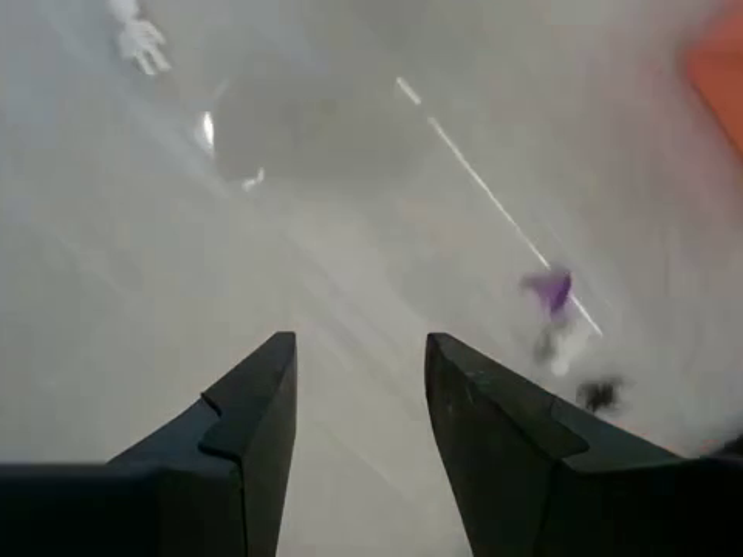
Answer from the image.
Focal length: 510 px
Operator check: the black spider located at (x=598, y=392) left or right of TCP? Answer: right
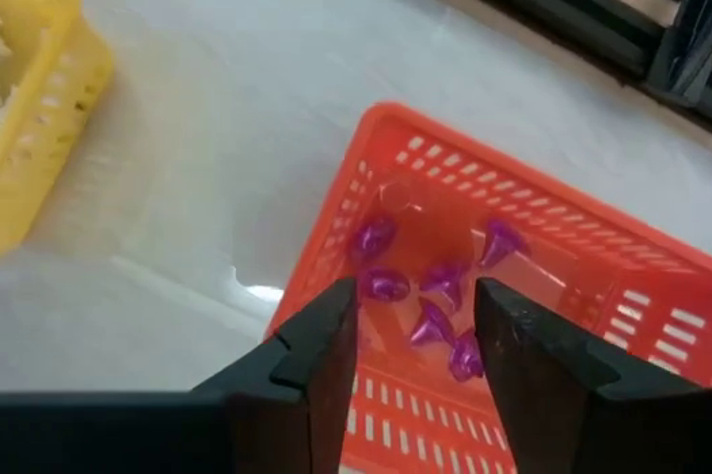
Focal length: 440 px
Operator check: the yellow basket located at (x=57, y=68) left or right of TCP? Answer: left
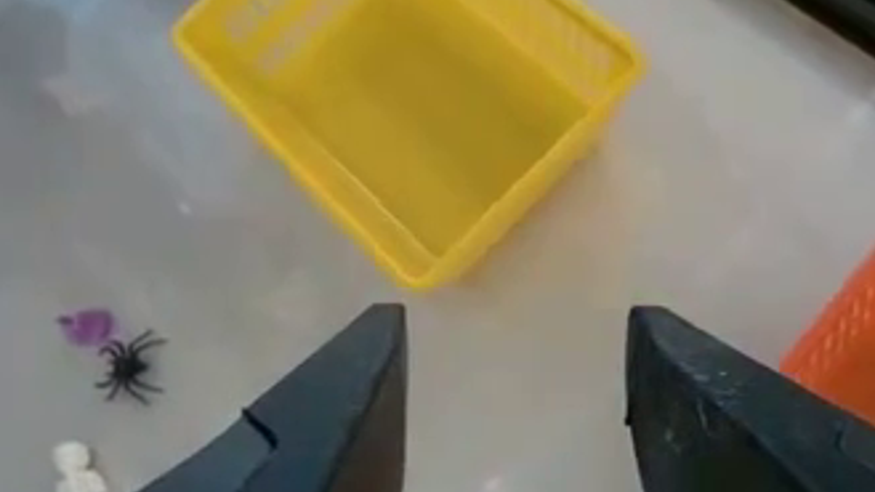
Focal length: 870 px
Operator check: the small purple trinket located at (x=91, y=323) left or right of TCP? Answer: left
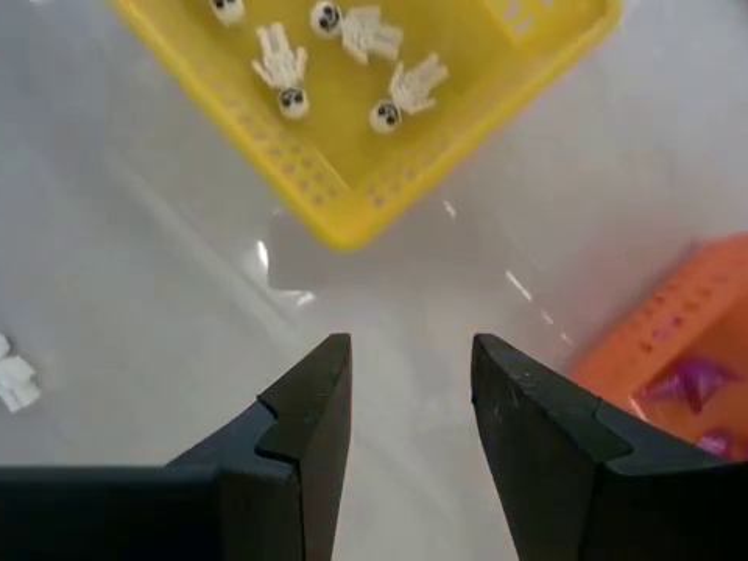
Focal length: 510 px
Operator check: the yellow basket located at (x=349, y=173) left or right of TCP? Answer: left
